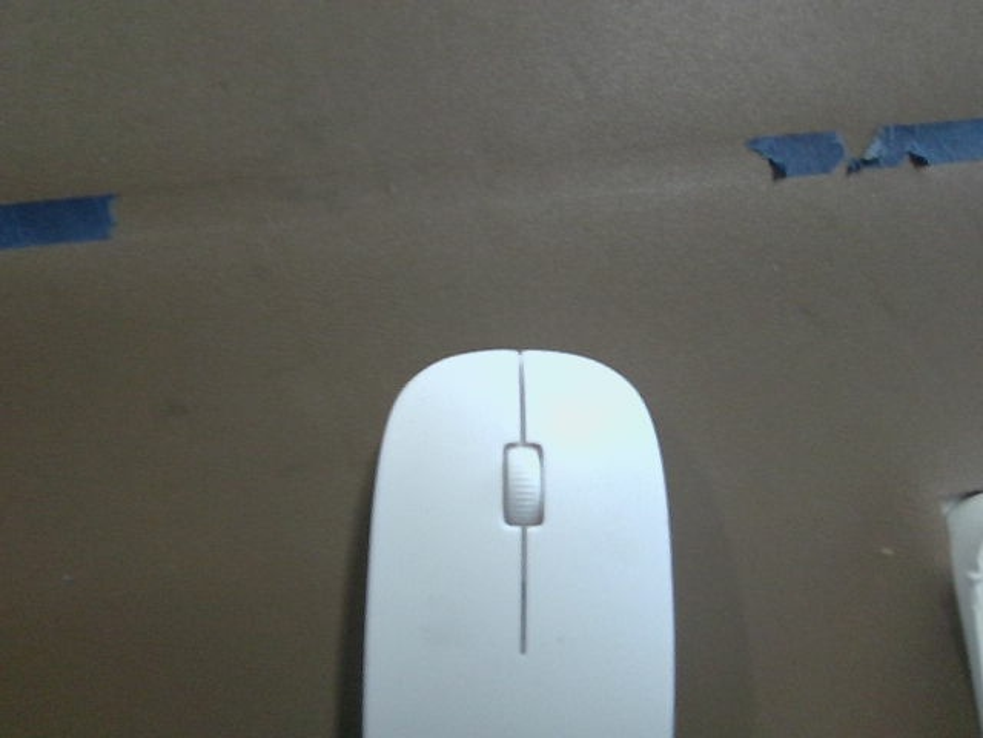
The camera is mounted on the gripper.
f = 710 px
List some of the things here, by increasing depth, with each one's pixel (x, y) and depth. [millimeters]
- white computer mouse: [519, 585]; 129 mm
- blue masking tape: [82, 219]; 156 mm
- blue masking tape: [811, 152]; 164 mm
- blue masking tape: [957, 140]; 165 mm

